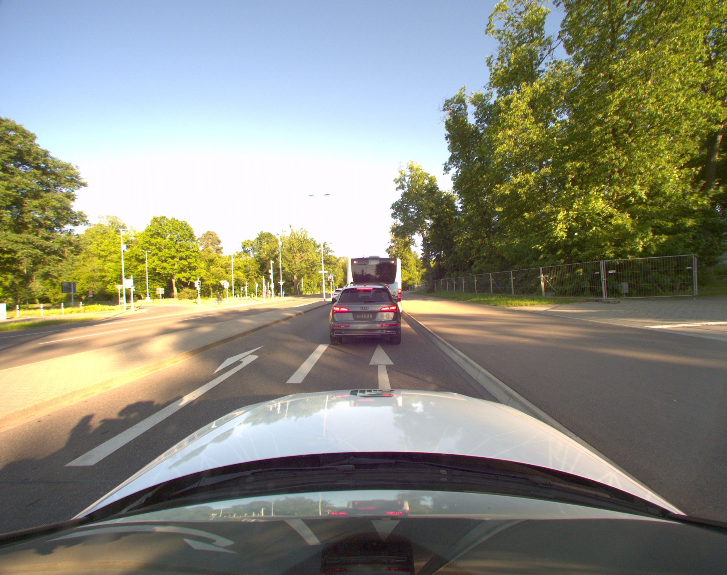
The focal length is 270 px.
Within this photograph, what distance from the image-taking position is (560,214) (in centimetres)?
1606

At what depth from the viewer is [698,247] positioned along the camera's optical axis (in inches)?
554

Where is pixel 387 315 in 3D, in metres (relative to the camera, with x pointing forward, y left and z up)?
(6.72, -0.46, -0.71)

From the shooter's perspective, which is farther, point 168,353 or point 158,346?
point 158,346

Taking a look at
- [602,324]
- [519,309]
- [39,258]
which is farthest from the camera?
[39,258]

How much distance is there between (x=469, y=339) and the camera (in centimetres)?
669

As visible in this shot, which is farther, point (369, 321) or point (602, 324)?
point (602, 324)

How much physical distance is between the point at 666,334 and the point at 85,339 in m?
16.5

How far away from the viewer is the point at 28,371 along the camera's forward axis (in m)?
4.80

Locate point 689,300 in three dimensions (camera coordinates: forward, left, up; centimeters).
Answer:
(1185, -1399, -61)

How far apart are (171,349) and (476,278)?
89.1 ft

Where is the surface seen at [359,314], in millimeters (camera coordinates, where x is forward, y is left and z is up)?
(6705, 215, -703)

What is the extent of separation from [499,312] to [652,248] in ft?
28.7

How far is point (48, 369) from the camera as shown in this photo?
490 cm

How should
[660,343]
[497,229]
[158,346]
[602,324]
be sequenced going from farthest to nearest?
[497,229] → [602,324] → [158,346] → [660,343]

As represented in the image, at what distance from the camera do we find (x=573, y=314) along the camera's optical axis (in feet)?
31.9

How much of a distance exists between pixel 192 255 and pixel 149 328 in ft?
225

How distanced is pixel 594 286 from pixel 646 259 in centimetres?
279

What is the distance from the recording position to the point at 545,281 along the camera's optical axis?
1742 centimetres

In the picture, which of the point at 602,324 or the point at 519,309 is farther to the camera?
the point at 519,309

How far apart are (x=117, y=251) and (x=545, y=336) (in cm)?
9447

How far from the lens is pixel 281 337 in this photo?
28.4ft

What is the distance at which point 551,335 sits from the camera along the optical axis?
6606 mm
